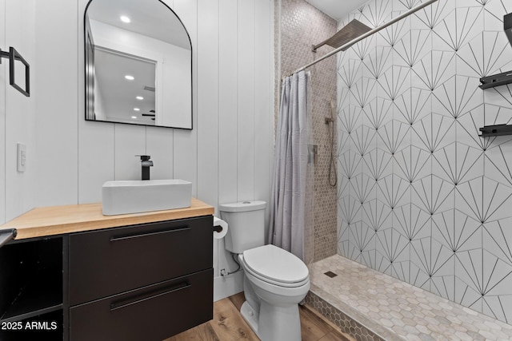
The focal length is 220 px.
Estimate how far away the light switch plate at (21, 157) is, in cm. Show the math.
Opposite edges: (21, 143), (21, 172)
True span ≈ 13.6 cm
Span in pixels = 172 − 143 = 29 px
Depth = focal length × true span / span in pixels = 220 × 13.6 / 29 = 103.2 cm
